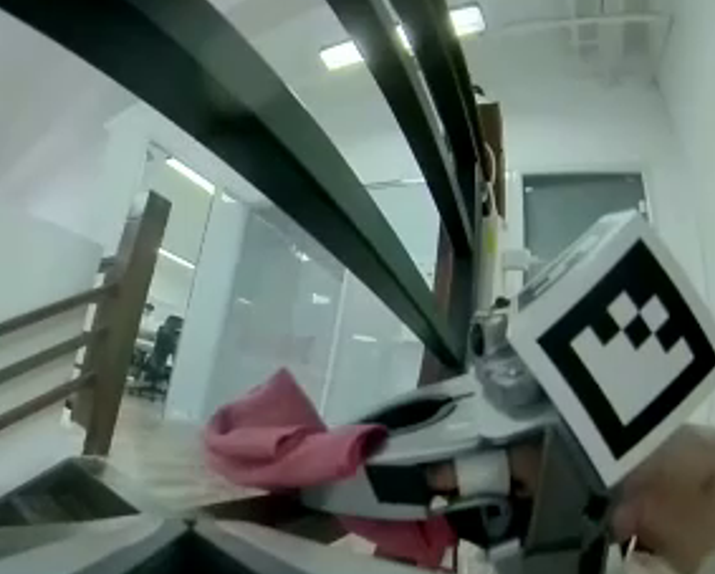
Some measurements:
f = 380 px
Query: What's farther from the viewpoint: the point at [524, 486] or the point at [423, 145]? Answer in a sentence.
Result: Seen from the camera, of the point at [524, 486] and the point at [423, 145] the further one is the point at [423, 145].
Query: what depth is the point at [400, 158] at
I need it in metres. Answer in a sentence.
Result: From where the picture was taken, the point at [400, 158] is about 3.08 m away.
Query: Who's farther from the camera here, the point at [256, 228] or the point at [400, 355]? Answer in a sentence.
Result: Between the point at [256, 228] and the point at [400, 355], the object deeper in the scene is the point at [256, 228].
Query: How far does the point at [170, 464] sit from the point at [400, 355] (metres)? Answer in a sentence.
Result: The point at [400, 355] and the point at [170, 464] sit about 1.66 m from each other.
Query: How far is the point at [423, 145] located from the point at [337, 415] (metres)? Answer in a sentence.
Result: Taking depth into account, the point at [423, 145] and the point at [337, 415] are 2.45 m apart.
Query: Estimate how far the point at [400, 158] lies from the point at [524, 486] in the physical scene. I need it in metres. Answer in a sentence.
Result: distance from the point at [524, 486] to the point at [400, 158] is roughly 3.13 m
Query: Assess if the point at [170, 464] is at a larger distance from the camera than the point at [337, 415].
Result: No
